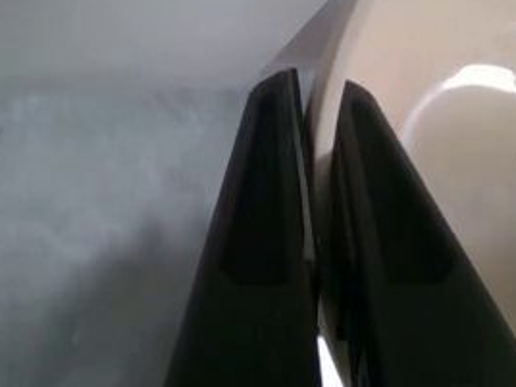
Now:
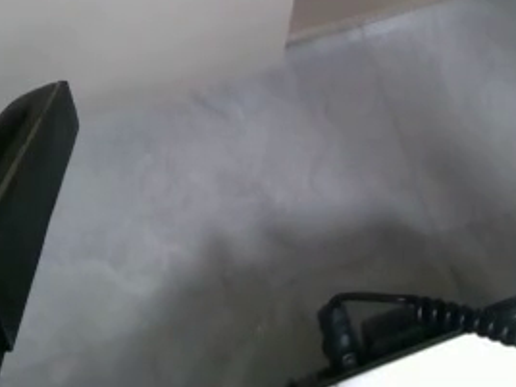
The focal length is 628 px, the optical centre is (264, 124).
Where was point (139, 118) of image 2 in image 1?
[104, 103]
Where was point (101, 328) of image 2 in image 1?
[31, 286]
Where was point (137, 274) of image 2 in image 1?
[75, 243]
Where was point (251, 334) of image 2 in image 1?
[168, 314]
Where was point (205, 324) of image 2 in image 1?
[128, 299]
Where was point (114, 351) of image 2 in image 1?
[40, 310]
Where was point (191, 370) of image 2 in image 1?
[108, 338]
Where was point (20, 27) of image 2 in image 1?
[112, 6]
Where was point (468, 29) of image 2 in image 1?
hidden
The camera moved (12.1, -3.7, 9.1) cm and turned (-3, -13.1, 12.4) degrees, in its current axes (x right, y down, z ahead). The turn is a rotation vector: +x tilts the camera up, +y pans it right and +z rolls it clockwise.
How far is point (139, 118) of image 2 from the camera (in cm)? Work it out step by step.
Same point in image 1: (104, 103)
Lens distortion: small
Without the rotation = (104, 103) rotated by (3, 13.1, -12.4) degrees = (245, 90)
Parallax in x = 245 − 139 = 106 px
Pixels from centre = 245 − 264 = -19 px
Depth = (focal length × move right − pixels from centre × move ahead) ÷ parallax = (628 × 12.1 − (-19) × 9.1) ÷ 106 = (7598.8 − (-172.9)) ÷ 106 = 7771.7 ÷ 106 = 73.3 cm
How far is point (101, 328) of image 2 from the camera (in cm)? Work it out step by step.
Same point in image 1: (31, 286)
Lens distortion: small
Without the rotation = (31, 286) rotated by (3, 13.1, -12.4) degrees = (218, 273)
Parallax in x = 218 − 101 = 117 px
Pixels from centre = 218 − 264 = -46 px
Depth = (focal length × move right − pixels from centre × move ahead) ÷ parallax = (628 × 12.1 − (-46) × 9.1) ÷ 117 = (7598.8 − (-418.6)) ÷ 117 = 8017.4 ÷ 117 = 68.5 cm
